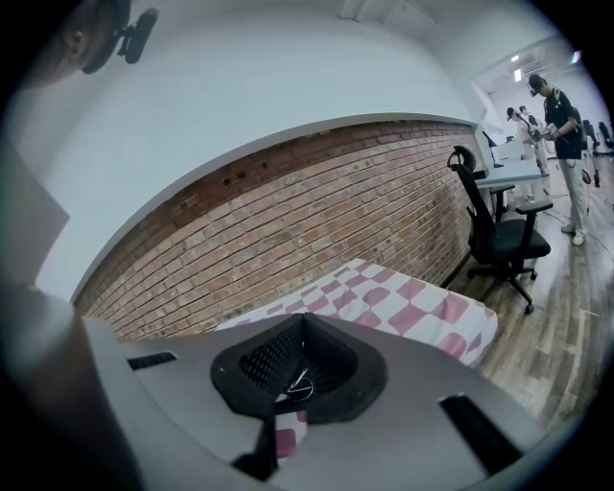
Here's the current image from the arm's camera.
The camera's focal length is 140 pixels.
the brick wall at (317, 210) camera distance:
0.695 meters
depth reading for the point at (310, 269):
0.710 meters
farthest of the point at (416, 247) and the point at (353, 178):
The point at (416, 247)
camera range to the point at (286, 275):
0.689 meters
